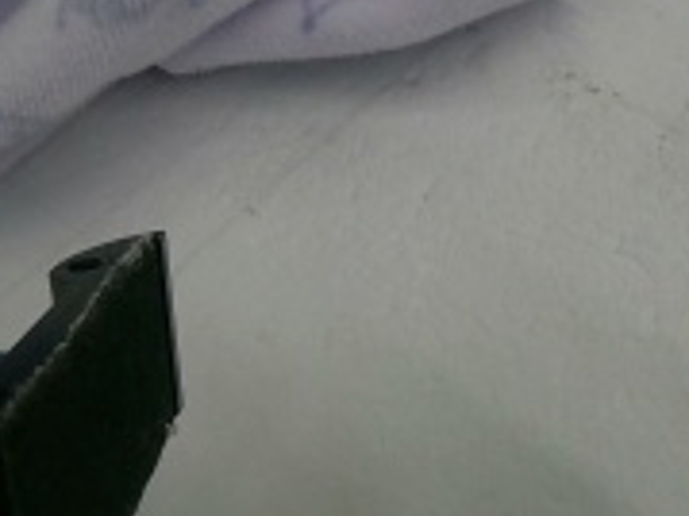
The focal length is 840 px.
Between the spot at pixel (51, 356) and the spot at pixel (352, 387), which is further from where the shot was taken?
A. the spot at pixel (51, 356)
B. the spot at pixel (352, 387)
B
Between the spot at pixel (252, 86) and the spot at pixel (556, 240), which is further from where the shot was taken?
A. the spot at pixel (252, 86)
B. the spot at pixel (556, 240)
A
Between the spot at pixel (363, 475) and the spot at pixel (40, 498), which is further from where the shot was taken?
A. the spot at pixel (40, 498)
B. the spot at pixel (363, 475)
B
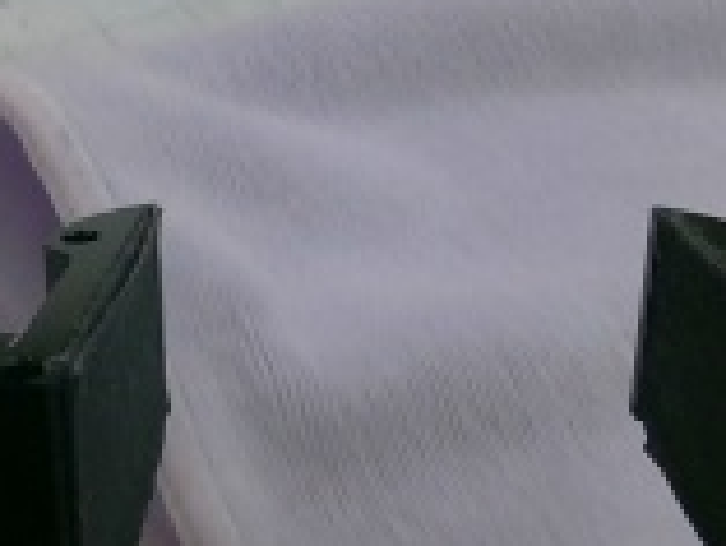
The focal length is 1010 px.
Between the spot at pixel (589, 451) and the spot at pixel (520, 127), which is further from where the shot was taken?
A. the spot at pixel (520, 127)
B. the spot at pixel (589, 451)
A
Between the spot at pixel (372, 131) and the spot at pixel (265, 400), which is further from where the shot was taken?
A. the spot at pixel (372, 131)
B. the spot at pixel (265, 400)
A
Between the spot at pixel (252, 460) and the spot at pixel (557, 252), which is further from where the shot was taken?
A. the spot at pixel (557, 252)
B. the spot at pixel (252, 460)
A
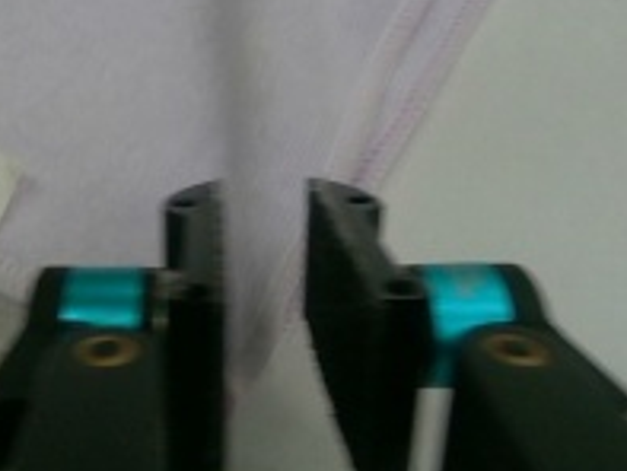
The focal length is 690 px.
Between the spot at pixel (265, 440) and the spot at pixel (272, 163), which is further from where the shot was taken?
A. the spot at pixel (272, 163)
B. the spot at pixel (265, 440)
A
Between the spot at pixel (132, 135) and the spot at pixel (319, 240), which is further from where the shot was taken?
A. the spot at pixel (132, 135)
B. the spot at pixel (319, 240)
A
